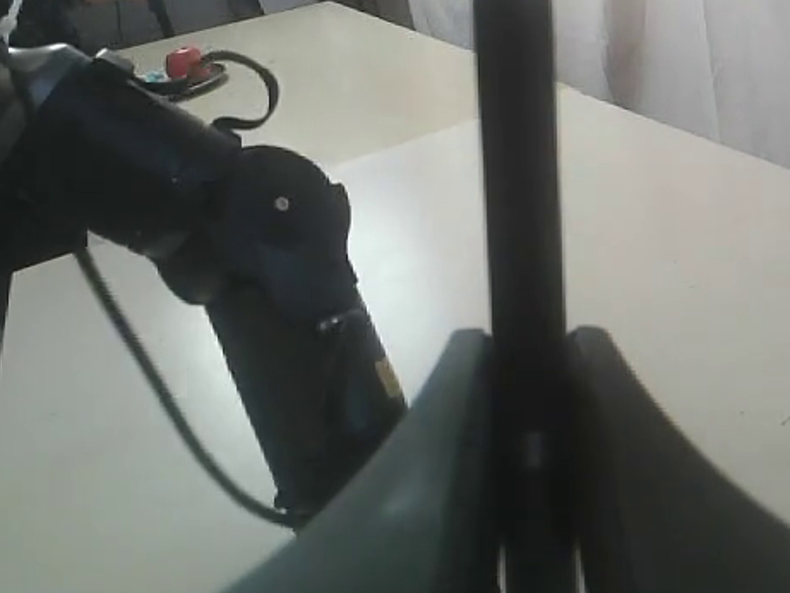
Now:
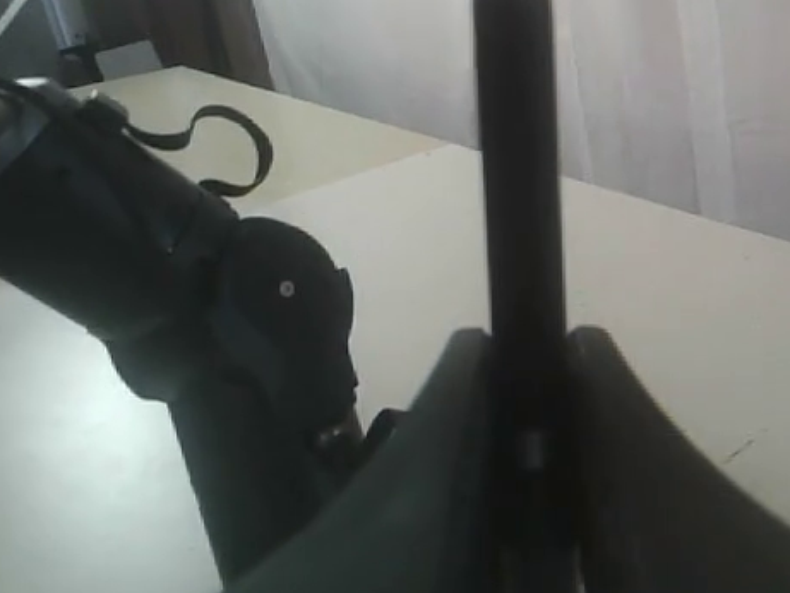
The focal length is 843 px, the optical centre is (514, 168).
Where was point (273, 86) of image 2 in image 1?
[412, 23]
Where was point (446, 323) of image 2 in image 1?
hidden
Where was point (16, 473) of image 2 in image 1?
[181, 375]
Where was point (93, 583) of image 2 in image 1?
[238, 473]
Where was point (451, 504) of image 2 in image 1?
on the gripper
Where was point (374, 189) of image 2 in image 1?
hidden
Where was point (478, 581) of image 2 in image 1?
on the gripper
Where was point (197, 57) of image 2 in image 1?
out of view
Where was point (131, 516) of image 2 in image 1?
hidden
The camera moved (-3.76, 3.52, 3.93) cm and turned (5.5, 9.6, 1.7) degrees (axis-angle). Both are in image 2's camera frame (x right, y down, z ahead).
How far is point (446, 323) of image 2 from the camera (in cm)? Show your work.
In image 1: hidden, so can't triangulate
Depth by eye ≈ 72.8 cm
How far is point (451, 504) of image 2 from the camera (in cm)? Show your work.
In image 1: it moves with the camera, so can't triangulate
Depth by eye ≈ 7.7 cm
